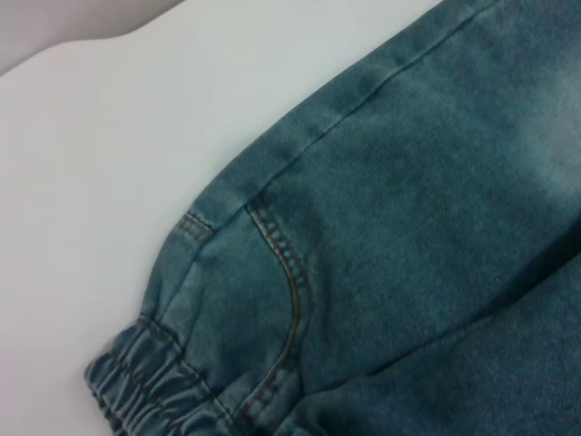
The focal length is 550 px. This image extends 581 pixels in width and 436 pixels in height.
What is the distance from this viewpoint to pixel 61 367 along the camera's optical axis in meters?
0.288

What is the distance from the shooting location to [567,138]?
29.2cm

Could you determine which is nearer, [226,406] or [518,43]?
[226,406]

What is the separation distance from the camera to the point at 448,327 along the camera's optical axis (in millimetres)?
267

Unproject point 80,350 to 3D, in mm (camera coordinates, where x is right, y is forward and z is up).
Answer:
(-106, 290, -67)

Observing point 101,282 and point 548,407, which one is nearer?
point 548,407

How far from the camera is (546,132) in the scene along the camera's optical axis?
29.4 cm

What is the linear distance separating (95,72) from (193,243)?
0.132 metres

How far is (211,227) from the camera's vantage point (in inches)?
11.50

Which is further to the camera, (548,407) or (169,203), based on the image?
(169,203)

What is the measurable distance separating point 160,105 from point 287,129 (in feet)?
0.260

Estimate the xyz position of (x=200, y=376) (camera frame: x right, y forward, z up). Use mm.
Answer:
(-41, 271, -76)

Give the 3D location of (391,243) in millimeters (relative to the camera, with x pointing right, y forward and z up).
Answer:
(55, 283, -12)

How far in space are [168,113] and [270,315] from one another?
0.441ft

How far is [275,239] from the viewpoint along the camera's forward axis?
289 mm

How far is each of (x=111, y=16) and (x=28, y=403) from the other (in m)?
0.234

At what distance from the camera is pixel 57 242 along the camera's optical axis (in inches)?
12.14

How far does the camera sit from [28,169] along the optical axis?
0.324 metres

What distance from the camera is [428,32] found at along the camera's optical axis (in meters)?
0.315

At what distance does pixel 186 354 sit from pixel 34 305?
0.301 ft

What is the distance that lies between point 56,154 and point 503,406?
0.271m
